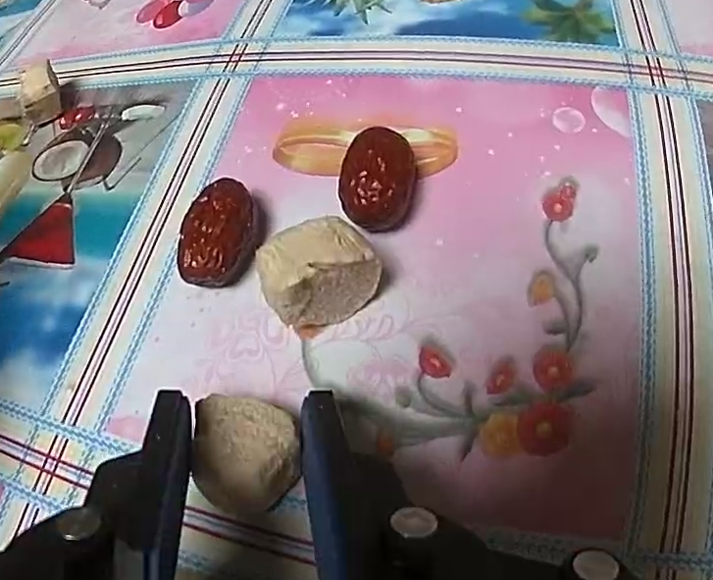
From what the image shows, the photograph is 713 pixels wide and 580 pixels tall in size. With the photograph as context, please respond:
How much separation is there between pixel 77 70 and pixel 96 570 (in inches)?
8.63

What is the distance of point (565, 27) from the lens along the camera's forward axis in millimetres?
184

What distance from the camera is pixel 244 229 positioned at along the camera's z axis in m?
0.152

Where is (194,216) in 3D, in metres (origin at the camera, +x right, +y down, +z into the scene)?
(-0.042, -0.019, 0.153)

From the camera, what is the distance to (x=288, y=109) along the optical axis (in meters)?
0.184

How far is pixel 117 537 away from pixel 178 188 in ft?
0.398

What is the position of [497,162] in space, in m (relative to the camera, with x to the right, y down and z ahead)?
(0.039, -0.034, 0.160)

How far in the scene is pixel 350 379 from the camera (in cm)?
13.6

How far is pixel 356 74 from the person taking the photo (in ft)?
0.616

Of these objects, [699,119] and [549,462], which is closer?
[549,462]

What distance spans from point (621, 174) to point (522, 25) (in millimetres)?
71

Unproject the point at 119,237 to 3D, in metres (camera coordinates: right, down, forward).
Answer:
(-0.071, -0.015, 0.170)

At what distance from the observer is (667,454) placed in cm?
11.4

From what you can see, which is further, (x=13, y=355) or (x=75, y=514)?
(x=13, y=355)

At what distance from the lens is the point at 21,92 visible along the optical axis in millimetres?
196

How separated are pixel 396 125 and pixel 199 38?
0.098m

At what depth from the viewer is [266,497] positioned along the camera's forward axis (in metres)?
0.117

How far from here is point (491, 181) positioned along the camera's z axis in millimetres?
157

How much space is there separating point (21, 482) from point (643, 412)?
15.0 centimetres

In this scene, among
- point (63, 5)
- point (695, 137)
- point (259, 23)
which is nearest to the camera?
point (695, 137)

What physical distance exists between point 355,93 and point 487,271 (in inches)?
2.96

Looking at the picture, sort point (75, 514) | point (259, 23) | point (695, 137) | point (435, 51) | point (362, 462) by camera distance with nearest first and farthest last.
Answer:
point (75, 514), point (362, 462), point (695, 137), point (435, 51), point (259, 23)

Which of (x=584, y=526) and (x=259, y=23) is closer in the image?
(x=584, y=526)
